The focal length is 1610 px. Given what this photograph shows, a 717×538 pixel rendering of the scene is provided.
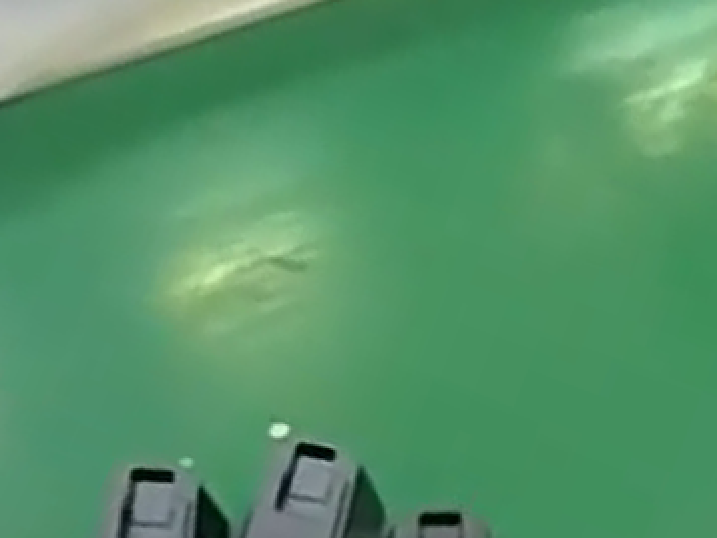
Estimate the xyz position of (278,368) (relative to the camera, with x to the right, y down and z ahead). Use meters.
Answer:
(-0.046, 0.058, 0.945)

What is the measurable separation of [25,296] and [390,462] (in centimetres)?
33.2

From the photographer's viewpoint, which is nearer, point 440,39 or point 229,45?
point 229,45

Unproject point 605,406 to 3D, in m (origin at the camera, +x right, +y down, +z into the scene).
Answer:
(0.168, 0.093, 1.080)

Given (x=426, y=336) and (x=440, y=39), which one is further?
(x=426, y=336)

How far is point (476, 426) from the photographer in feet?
3.47

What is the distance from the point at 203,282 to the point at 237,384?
0.09 m

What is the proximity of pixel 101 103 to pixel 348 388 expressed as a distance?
314 millimetres

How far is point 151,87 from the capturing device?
751mm

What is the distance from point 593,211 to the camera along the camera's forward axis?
1.01 meters

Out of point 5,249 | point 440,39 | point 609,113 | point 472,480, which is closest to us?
point 5,249

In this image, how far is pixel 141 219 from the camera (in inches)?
31.65

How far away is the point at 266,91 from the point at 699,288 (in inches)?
15.04

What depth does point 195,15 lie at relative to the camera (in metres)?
0.74

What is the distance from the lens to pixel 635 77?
0.97m

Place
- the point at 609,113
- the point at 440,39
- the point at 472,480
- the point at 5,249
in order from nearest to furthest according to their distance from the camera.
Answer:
the point at 5,249, the point at 440,39, the point at 609,113, the point at 472,480

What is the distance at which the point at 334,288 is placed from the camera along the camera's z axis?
36.73 inches

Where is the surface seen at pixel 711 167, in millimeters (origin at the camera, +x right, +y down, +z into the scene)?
(228, -65, 1027)

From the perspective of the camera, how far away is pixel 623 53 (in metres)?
0.95

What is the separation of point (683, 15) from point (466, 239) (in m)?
0.19

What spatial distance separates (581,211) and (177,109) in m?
0.32

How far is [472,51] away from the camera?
88.7 cm
